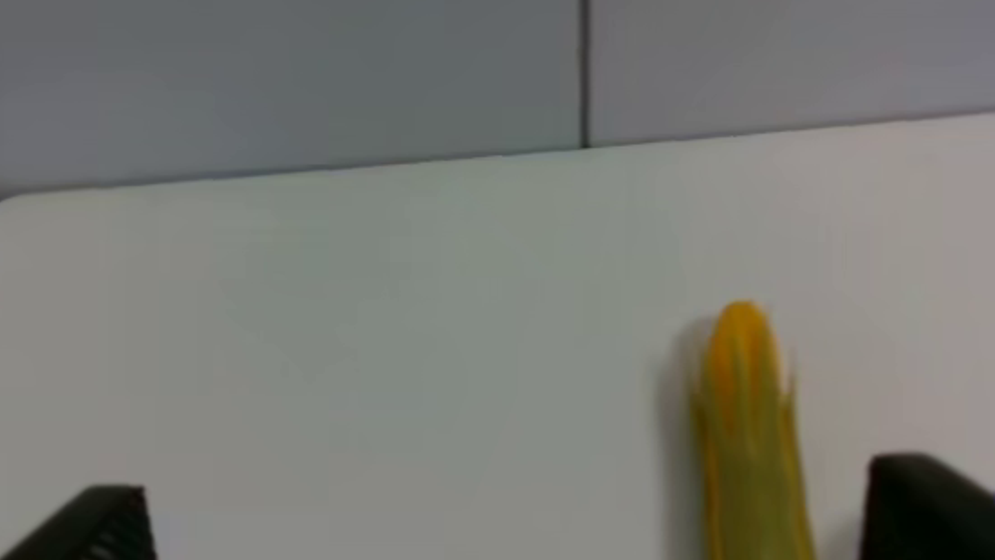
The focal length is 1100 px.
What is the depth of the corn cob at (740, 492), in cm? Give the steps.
Real size ≈ 4.6 cm
Edge pixels: (702, 497), (803, 484)
Size in pixels = sqrt((803 - 702)^2 + (497 - 484)^2) = 102 px
Distance = focal length * real size / size in pixels = 1100 * 4.6 / 102 = 49.6 cm
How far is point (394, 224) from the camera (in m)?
0.677
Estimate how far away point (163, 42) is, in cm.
62.2
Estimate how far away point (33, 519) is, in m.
0.553
